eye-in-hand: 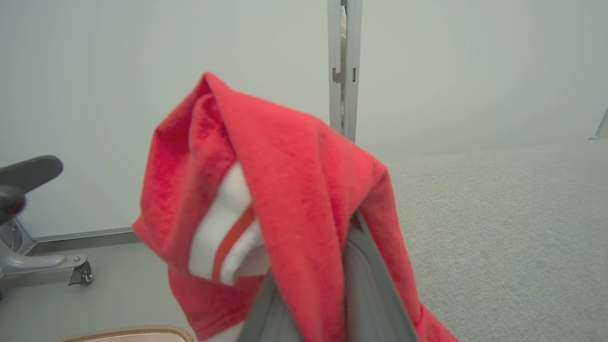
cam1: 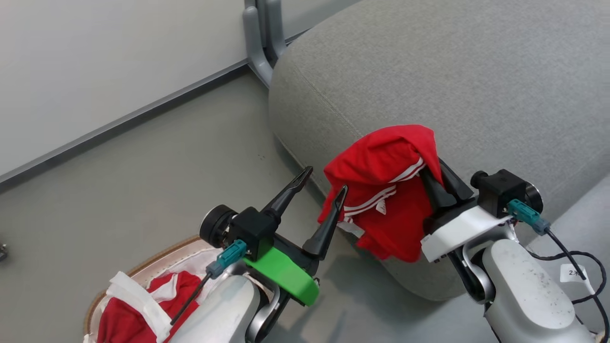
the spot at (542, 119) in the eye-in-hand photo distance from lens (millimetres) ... 815
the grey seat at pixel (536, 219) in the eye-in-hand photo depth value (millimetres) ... 319
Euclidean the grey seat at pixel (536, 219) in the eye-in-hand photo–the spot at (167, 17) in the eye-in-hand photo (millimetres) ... 782
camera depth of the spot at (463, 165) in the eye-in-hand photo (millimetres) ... 469
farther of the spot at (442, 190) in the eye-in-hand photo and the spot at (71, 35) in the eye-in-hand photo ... spot at (71, 35) in the eye-in-hand photo
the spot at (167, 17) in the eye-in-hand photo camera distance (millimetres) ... 587
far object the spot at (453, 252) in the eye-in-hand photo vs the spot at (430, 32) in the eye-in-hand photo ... spot at (430, 32) in the eye-in-hand photo
